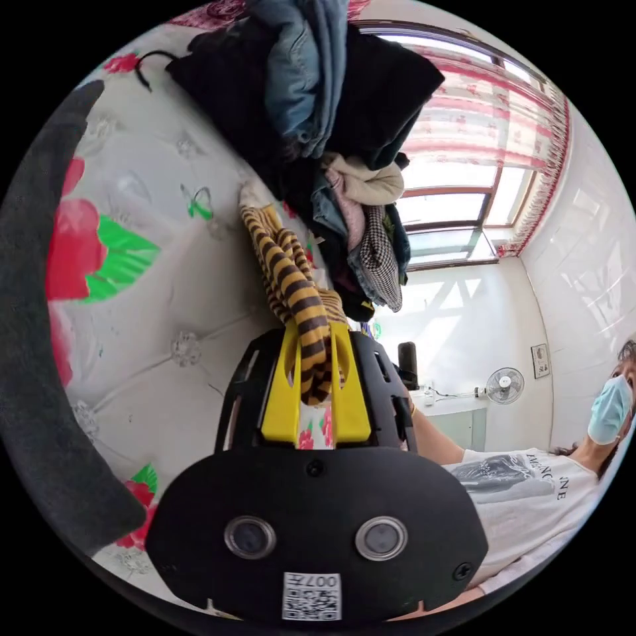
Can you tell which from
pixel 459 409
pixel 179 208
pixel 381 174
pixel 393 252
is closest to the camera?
pixel 179 208

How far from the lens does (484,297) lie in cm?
198.7

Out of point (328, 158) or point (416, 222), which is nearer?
point (328, 158)

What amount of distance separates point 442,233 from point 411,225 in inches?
20.15

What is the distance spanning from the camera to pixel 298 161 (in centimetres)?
34.6

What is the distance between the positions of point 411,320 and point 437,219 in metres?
1.538

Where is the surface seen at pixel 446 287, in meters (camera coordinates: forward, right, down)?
(2.261, 1.779, -0.489)

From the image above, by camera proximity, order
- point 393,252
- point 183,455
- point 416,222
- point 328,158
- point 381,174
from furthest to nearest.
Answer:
point 416,222
point 393,252
point 381,174
point 328,158
point 183,455

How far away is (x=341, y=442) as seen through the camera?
2.39 inches

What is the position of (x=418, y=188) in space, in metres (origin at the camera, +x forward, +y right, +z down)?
(1.690, 1.153, -1.587)

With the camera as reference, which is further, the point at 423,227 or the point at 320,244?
the point at 423,227

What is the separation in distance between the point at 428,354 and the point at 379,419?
2645mm

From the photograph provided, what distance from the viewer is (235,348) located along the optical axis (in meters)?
0.218

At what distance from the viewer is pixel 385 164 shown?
0.361 meters

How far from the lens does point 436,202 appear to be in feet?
6.072

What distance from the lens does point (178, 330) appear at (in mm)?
145

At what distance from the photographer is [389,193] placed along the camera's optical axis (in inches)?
18.50

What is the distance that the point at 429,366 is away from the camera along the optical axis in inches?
87.18

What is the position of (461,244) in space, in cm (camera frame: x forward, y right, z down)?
(233.3, 225.4, -124.6)

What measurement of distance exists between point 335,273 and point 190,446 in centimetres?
64.0

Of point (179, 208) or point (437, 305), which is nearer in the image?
point (179, 208)

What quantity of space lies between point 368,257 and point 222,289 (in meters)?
0.473

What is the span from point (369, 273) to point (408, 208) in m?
2.224
